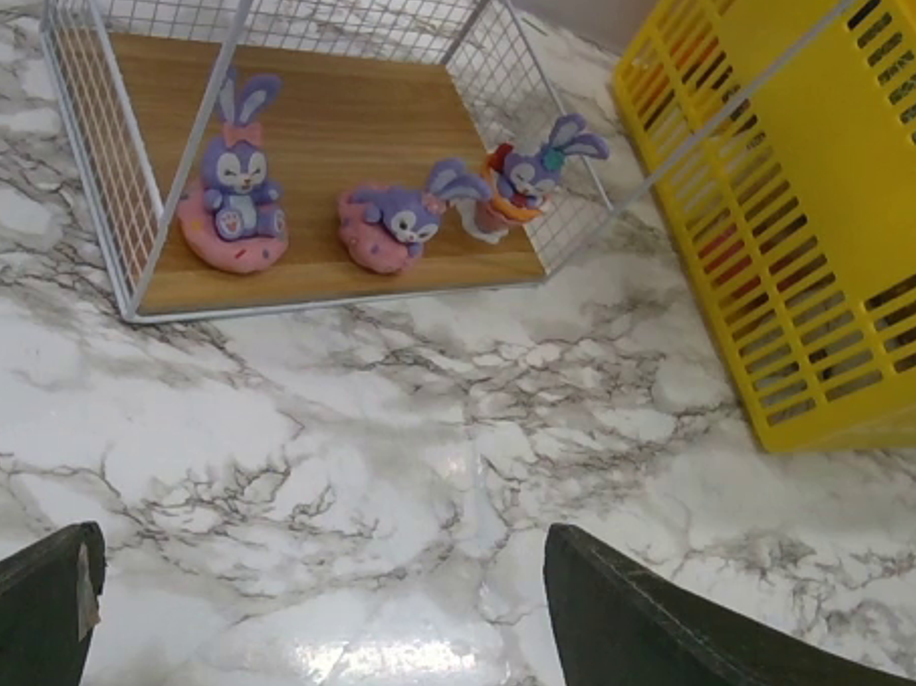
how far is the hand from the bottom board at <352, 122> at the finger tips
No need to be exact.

44 cm

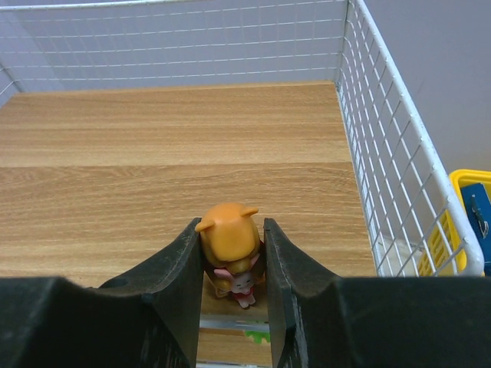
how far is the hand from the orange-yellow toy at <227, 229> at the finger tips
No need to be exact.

4 cm

